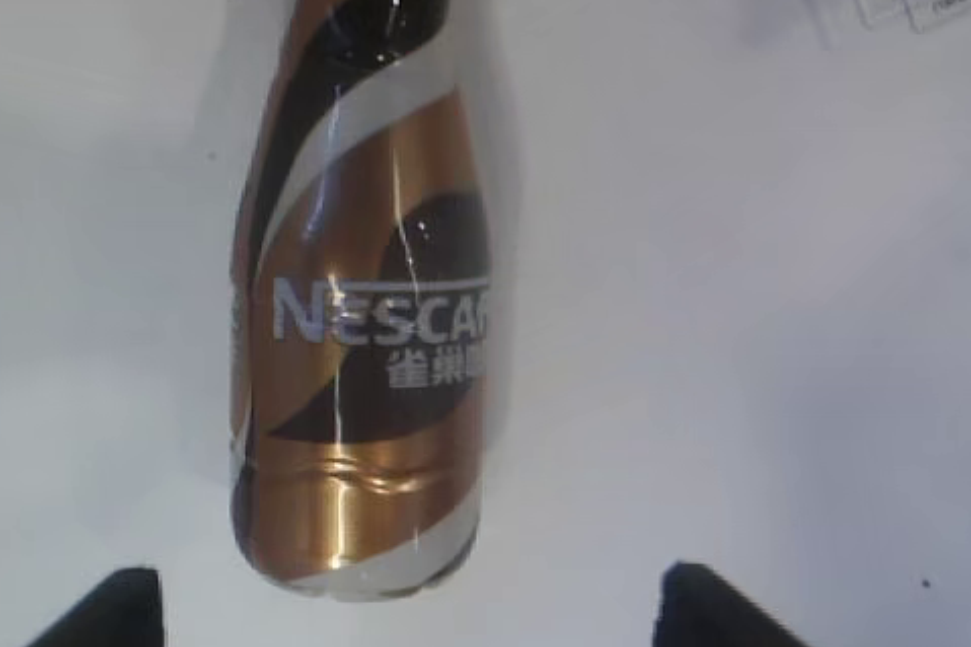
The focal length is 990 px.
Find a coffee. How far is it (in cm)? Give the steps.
Pixel: (363, 286)
Edge pixels: (232, 260), (489, 260)
Size in pixels = 489 − 232 = 257 px
Actual size ≈ 5.4 cm
Distance from the camera = focal length × actual size ÷ size in pixels = 990 × 5.4 ÷ 257 = 20.8 cm
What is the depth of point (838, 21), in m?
0.228
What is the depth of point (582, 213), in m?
0.244
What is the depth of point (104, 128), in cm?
24.9
